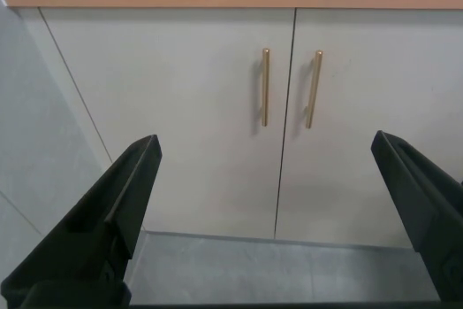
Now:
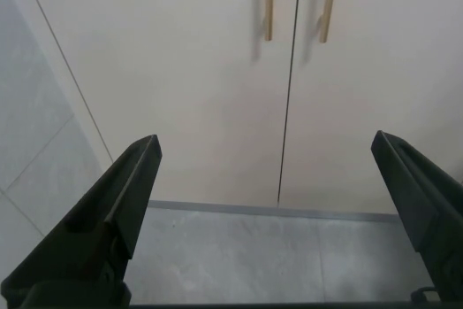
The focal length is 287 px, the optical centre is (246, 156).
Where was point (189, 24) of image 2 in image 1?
[200, 108]
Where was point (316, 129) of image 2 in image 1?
[306, 182]
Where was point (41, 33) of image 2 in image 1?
[77, 110]
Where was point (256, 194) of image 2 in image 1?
[256, 228]
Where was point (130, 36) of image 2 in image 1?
[150, 115]
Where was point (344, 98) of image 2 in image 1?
[328, 161]
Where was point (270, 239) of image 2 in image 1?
[268, 265]
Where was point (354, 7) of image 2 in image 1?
[334, 101]
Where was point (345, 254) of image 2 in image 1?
[334, 279]
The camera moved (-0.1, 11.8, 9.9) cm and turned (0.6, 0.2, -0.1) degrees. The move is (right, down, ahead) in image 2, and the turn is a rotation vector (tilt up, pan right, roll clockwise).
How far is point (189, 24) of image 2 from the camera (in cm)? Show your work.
In image 1: (200, 108)
Lens distortion: small
Without the rotation = (200, 108) rotated by (-0.6, -0.2, 0.1) degrees = (199, 111)
Shift in y = 111 − 24 = 87 px
Pixels from centre = 111 − 156 = -45 px
Depth = (focal length × move down − pixels from centre × move ahead) ÷ shift = (287 × 11.8 − (-45) × 9.9) ÷ 87 = (3386.6 − (-445.5)) ÷ 87 = 3832.1 ÷ 87 = 44.0 cm
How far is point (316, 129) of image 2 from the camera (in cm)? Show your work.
In image 1: (306, 182)
Lens distortion: small
Without the rotation = (306, 182) rotated by (-0.6, -0.2, 0.1) degrees = (305, 185)
Shift in y = 185 − 129 = 56 px
Pixels from centre = 185 − 156 = 29 px
Depth = (focal length × move down − pixels from centre × move ahead) ÷ shift = (287 × 11.8 − 29 × 9.9) ÷ 56 = (3386.6 − 287.1) ÷ 56 = 3099.5 ÷ 56 = 55.3 cm
